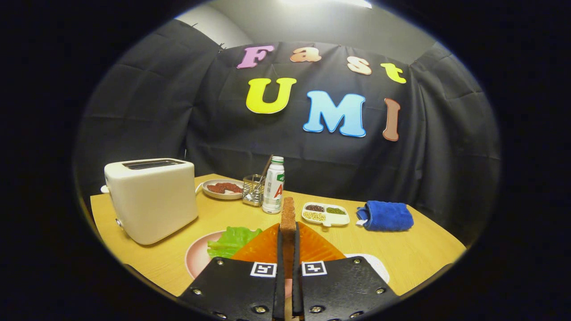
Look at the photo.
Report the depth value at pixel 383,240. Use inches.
12.0 inches
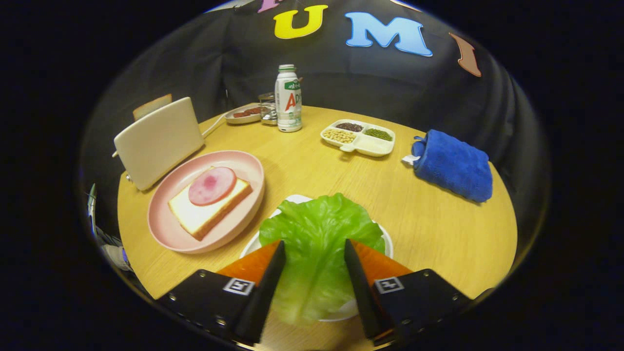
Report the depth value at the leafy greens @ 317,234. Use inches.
5.8 inches
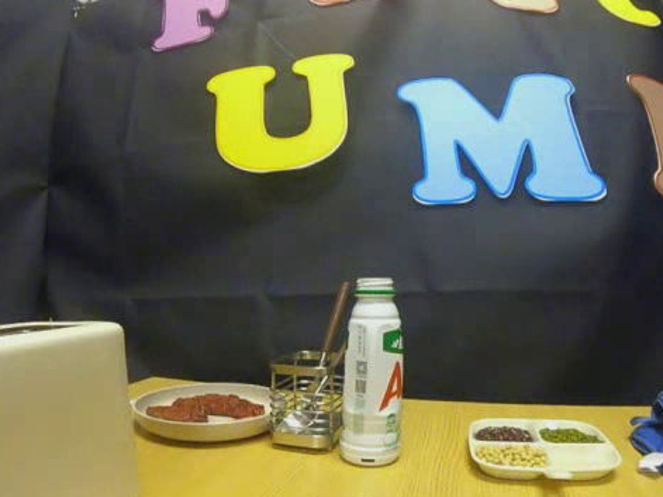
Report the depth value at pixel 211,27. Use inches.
41.5 inches
